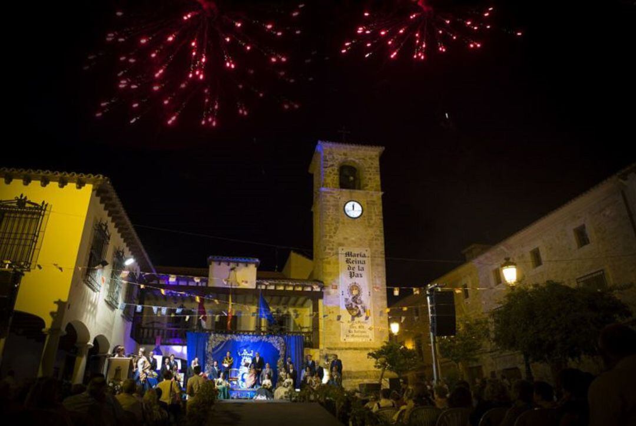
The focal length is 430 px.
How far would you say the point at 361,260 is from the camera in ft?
80.1

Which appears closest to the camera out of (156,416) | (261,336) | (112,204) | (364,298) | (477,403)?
(477,403)

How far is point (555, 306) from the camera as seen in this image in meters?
12.9

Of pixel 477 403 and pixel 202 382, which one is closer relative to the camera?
pixel 477 403

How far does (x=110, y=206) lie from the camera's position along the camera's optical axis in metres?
13.5

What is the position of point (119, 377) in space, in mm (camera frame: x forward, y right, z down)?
(13586, -6336, 5257)

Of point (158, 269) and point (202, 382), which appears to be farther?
point (158, 269)

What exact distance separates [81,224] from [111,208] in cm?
236

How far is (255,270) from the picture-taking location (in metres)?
25.7

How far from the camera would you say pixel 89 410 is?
4.27m

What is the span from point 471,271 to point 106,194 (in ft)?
63.1

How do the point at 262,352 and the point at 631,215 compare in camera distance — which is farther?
the point at 262,352

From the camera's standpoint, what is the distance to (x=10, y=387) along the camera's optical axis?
642 cm

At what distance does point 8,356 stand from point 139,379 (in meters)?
3.73

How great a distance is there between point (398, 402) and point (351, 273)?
637 inches

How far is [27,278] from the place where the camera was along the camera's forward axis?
34.6ft

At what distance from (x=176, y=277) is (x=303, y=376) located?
8725 millimetres

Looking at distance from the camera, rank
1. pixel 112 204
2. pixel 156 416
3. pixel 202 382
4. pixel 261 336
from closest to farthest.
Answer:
1. pixel 156 416
2. pixel 202 382
3. pixel 112 204
4. pixel 261 336

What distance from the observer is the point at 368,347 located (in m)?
22.6

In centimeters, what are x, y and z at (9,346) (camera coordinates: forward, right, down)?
(1266, -916, 396)

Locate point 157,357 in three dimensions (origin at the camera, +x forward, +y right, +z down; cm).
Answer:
(2066, -778, 702)

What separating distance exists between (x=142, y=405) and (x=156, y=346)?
16.9m

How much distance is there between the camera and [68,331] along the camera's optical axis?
1345 cm
